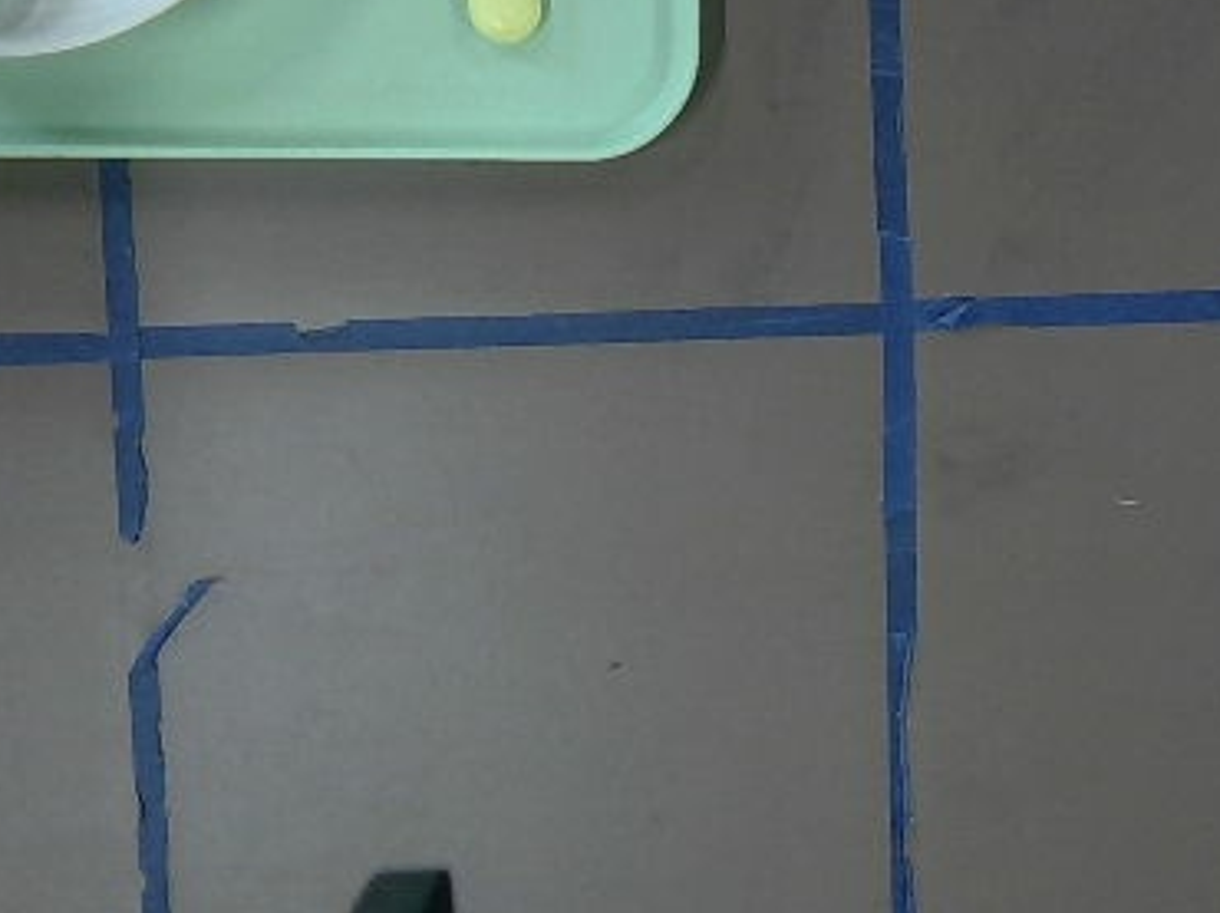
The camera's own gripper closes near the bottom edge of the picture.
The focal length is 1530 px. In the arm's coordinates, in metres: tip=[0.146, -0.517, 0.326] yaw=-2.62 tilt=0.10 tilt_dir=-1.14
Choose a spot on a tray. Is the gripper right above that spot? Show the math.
Tray: pixel (334, 44)
Where the gripper would land: (837, 521)
Error right in the picture ≈ -0.154 m
Error up in the picture ≈ 0.154 m
Picture right, in the arm's axes = (cos(yaw), sin(yaw)) = (cos(-2.62), sin(-2.62)) = (-0.867, -0.498)
Picture up, in the arm's axes = (-sin(yaw), cos(yaw)) = (0.498, -0.867)
Move = error right * picture right + error up * picture up = -0.154 * (-0.867, -0.498) + 0.154 * (0.498, -0.867) = (0.210, -0.057) m
New position = tip + move = (0.146, -0.517) + (0.210, -0.057) = (0.356, -0.574) m
Length of the move = sqrt(0.210^2 + (-0.057)^2) = 0.218 m
Lined up (within 0.02 m)? 0.218 >= 0.02, so no
